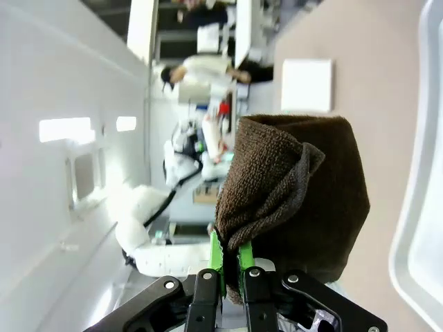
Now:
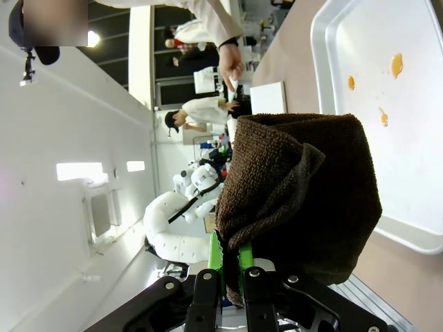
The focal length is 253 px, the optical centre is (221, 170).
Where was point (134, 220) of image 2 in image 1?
[120, 181]
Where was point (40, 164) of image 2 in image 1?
[20, 123]
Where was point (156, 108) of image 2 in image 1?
[154, 62]
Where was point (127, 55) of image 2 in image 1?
[128, 6]
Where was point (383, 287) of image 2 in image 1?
out of view
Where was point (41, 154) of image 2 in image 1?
[23, 112]
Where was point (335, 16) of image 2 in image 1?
out of view
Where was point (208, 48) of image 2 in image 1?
[216, 7]
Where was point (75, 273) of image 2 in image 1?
[53, 240]
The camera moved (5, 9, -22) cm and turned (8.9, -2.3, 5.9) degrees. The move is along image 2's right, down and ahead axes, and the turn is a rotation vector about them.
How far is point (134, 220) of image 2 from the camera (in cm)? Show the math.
Match in image 1: (120, 181)
Lens distortion: too large to triangulate
Estimated depth: about 423.7 cm
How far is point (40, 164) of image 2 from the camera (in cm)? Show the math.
Match in image 1: (20, 123)
Lens distortion: too large to triangulate
Estimated depth: about 192.6 cm
